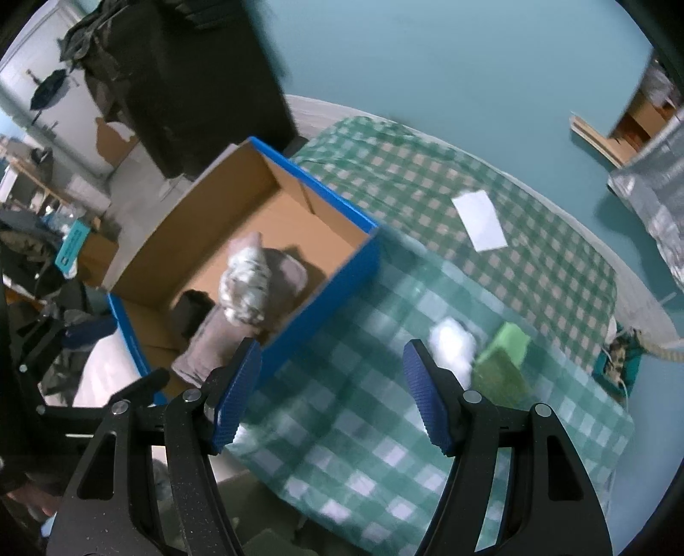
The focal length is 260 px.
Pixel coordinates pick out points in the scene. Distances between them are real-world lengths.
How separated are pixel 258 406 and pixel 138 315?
0.222 meters

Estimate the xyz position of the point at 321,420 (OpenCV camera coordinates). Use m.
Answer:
(-0.012, 0.178, 0.292)

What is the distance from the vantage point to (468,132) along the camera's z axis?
24.27 inches

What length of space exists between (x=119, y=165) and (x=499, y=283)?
3102mm

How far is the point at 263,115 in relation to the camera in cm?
91.7

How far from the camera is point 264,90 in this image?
2.719 ft

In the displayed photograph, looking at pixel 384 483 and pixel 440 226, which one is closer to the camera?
pixel 384 483

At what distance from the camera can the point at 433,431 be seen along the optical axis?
0.075 metres

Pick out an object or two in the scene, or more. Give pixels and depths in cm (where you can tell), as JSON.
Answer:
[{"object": "green sponge", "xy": [506, 352], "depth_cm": 26.4}, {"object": "blue-rimmed cardboard box", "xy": [324, 282]}, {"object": "white soft wad", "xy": [452, 342], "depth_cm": 25.6}, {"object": "white paper slip", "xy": [480, 220], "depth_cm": 65.8}, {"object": "green checked cloth", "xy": [364, 385], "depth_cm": 29.8}, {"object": "flat grey cloth", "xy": [213, 337], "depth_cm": 27.7}]

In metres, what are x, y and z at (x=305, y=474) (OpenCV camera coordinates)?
(-0.034, 0.255, 0.271)

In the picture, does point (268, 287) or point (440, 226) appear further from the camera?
point (440, 226)

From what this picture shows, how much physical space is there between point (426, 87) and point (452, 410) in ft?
2.586

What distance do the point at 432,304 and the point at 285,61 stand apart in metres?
0.979

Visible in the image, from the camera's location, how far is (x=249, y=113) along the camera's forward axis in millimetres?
852

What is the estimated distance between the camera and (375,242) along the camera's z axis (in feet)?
0.828

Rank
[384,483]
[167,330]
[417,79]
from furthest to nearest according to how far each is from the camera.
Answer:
[417,79] → [167,330] → [384,483]

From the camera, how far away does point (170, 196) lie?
57.49 inches

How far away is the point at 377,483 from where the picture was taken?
0.254m
